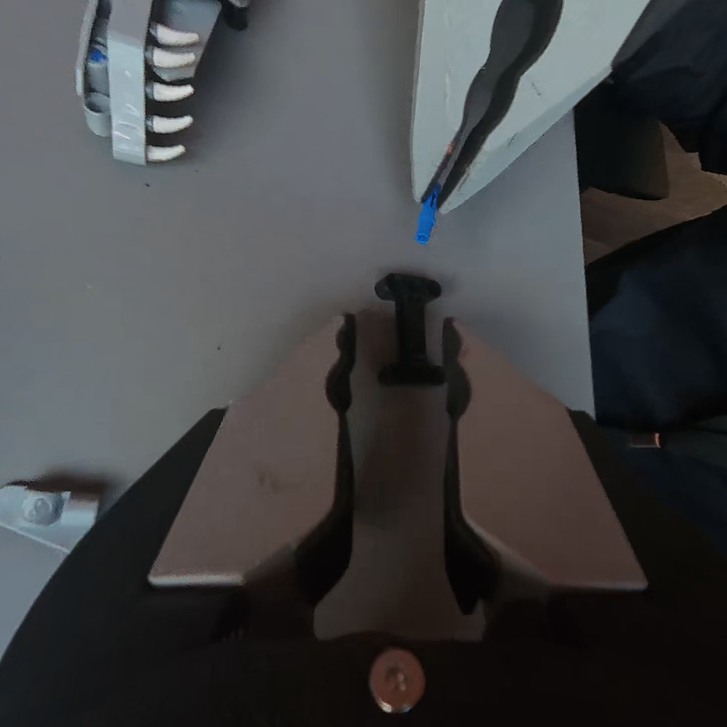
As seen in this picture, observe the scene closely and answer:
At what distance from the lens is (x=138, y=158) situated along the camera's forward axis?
134 mm

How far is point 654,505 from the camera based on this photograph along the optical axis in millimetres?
70

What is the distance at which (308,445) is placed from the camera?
87 mm

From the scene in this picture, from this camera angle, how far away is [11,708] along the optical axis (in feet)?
0.179

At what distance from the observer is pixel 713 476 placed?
212 mm

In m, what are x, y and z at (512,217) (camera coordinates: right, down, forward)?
(0.069, -0.065, 0.200)

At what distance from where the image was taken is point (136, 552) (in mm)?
70

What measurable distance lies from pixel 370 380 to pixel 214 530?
92 mm

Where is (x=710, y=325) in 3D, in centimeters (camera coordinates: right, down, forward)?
(19.1, -2.0, 23.2)

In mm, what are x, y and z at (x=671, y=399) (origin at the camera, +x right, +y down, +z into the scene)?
(172, 21, 238)

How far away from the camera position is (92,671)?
0.057m

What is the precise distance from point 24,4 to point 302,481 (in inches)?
6.17

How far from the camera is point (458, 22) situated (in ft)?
0.408

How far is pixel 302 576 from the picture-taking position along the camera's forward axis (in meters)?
0.070

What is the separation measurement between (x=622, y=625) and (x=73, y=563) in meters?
0.076
